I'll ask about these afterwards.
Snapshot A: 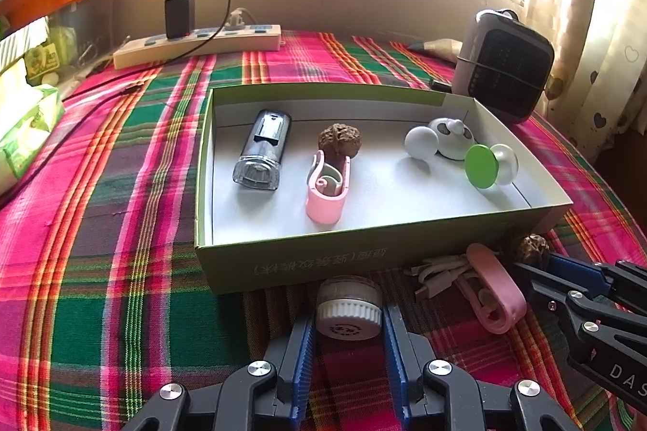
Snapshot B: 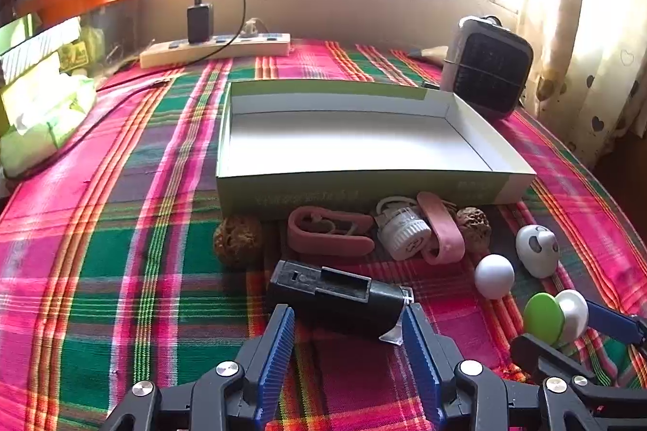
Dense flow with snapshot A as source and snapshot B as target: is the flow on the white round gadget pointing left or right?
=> right
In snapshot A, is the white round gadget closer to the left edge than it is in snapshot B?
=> yes
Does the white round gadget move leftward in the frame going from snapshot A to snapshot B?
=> no
